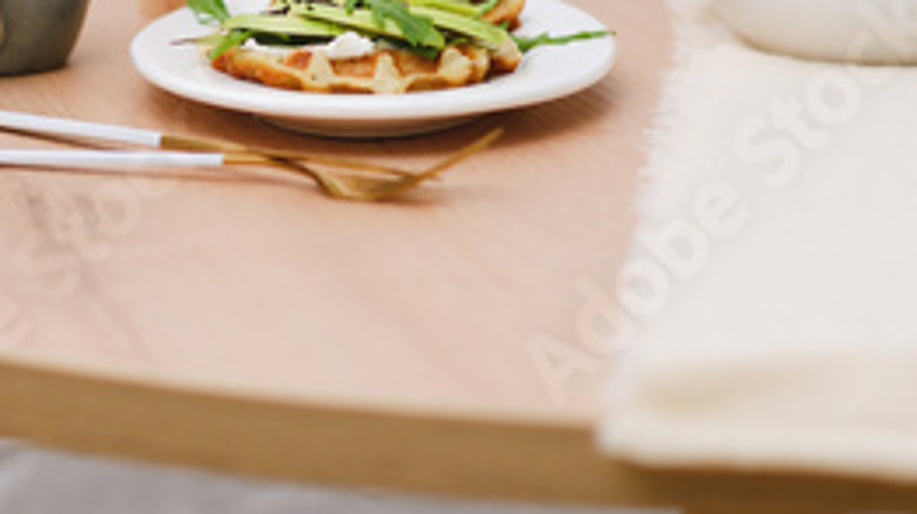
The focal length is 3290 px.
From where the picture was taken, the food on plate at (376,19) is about 1.194 m away.
